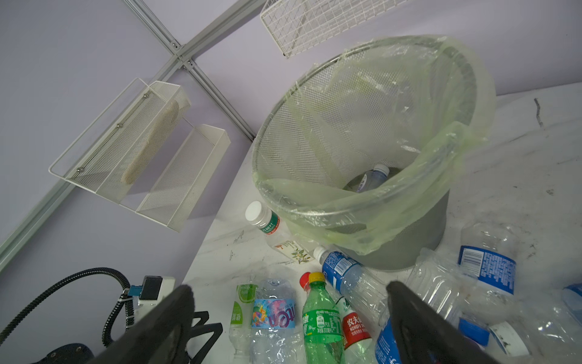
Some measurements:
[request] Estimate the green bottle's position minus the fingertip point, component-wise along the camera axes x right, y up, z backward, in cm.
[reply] (5.4, -15.8, -21.7)
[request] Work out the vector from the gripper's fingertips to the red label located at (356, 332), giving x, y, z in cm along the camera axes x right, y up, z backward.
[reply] (10.9, -17.9, -22.5)
